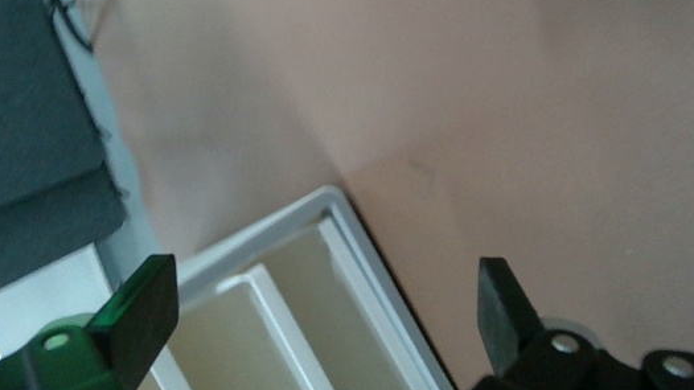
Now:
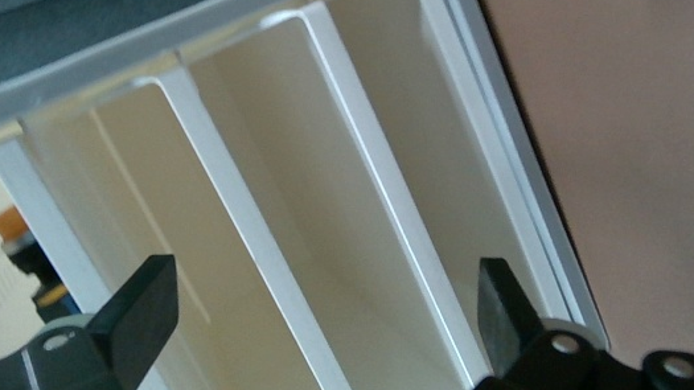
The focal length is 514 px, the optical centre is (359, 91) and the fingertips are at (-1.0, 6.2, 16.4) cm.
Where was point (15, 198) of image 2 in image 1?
out of view
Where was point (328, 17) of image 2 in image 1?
[267, 275]
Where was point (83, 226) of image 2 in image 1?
out of view
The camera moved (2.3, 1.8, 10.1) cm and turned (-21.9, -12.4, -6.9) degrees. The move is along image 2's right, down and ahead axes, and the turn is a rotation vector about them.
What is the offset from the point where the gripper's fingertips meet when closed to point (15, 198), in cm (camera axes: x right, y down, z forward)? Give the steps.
Match in image 1: out of view, so can't triangulate
Depth by eye ≈ 18.8 cm
Right of the camera ≈ -12.8 cm
Down from the camera ≈ 4.0 cm
Offset = (right, down, depth) - fingertips = (-12.8, 4.0, 18.8) - (-1.0, 6.2, 16.4) = (-11.8, -2.2, 2.4) cm
Between the fingers? no
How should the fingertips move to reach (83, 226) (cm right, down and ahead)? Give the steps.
Match in image 1: out of view, so can't triangulate
Depth by eye ≈ 21.4 cm
Right of the camera = (x - centre x) * depth / focal length = (83 - 359) * 21.4 / 514 = -11.5 cm
Down from the camera = (y - centre y) * depth / focal length = (226 - 91) * 21.4 / 514 = 5.6 cm
Offset = (right, down, depth) - fingertips = (-11.5, 5.6, 21.4) - (-1.0, 6.2, 16.4) = (-10.5, -0.6, 5.0) cm
Between the fingers? no
